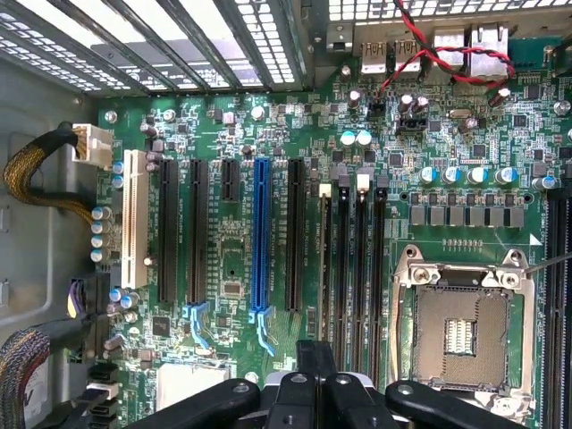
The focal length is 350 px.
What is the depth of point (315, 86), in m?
0.215
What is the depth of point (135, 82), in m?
0.209
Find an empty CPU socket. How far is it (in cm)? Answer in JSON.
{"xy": [459, 334], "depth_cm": 20.0}
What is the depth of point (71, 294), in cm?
20.2
